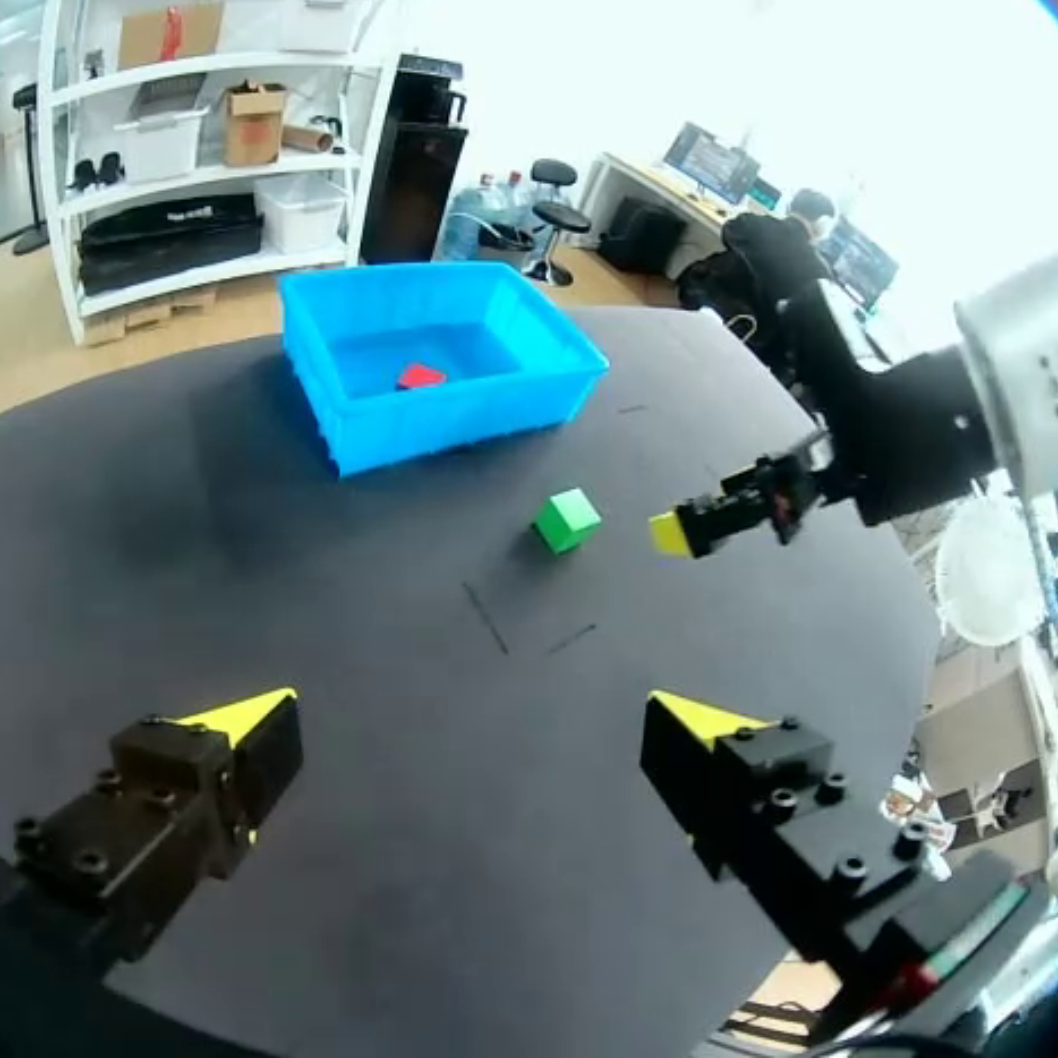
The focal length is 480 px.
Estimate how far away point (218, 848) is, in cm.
6.1
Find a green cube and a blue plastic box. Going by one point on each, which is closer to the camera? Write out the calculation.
Green cube: pixel (567, 519), depth ≈ 31.4 cm
Blue plastic box: pixel (472, 320), depth ≈ 45.9 cm
Depths: 31.4 < 45.9
Answer: green cube
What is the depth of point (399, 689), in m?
0.250
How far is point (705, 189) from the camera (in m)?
2.022
